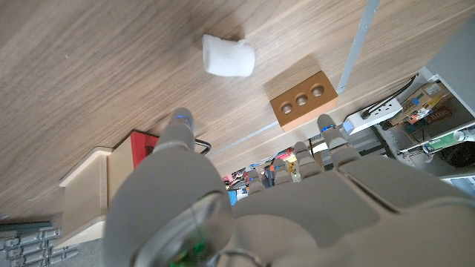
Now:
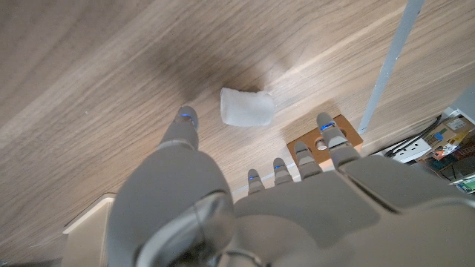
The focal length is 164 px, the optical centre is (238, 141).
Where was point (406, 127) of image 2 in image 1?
[383, 88]
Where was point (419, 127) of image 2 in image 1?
[395, 87]
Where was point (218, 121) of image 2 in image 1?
[202, 72]
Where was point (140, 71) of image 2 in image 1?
[118, 11]
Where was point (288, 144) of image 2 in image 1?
[271, 100]
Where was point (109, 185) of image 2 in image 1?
[99, 137]
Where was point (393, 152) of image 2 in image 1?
[369, 112]
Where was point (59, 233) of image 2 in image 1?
[55, 186]
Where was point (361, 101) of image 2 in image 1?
[341, 57]
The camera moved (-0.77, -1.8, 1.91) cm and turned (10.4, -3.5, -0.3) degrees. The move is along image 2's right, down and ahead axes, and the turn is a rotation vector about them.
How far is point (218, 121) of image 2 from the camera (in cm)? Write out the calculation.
Same point in image 1: (202, 72)
Lens distortion: small, but non-square pixels can throw off triangulation
Estimated depth ≈ 20.1 cm
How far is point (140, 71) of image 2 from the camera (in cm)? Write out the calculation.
Same point in image 1: (118, 11)
Lens distortion: small, but non-square pixels can throw off triangulation
Estimated depth ≈ 13.2 cm
